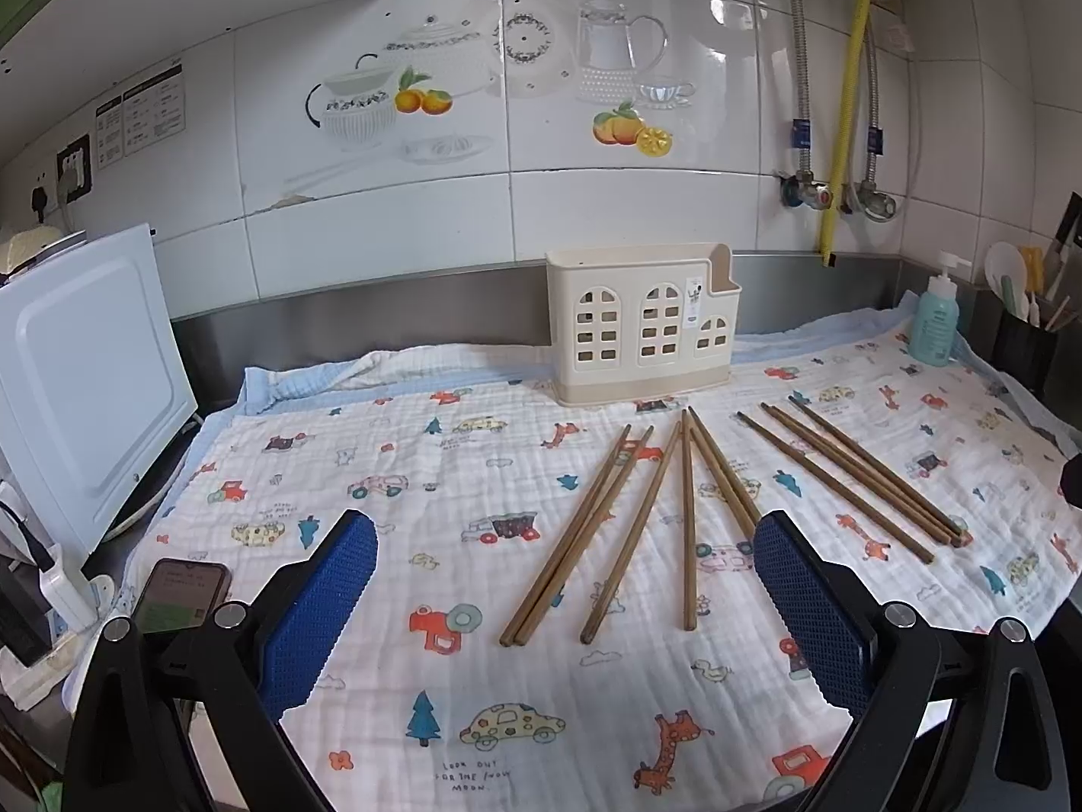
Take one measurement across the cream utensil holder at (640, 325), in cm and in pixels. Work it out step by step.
Actual span ≈ 15.1 cm
Edges: (642, 247), (650, 397)
Apparent span = √((650 − 642)² + (397 − 247)²) = 150 px
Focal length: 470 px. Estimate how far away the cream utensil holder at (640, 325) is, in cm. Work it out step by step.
Distance from the camera = focal length × actual span ÷ apparent span = 470 × 15.1 ÷ 150 = 47.3 cm
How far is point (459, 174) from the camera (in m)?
0.485
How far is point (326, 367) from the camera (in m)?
0.504
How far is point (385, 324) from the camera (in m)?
0.520
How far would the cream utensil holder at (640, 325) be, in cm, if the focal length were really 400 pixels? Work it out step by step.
Distance from the camera = focal length × actual span ÷ apparent span = 400 × 15.1 ÷ 150 = 40.3 cm
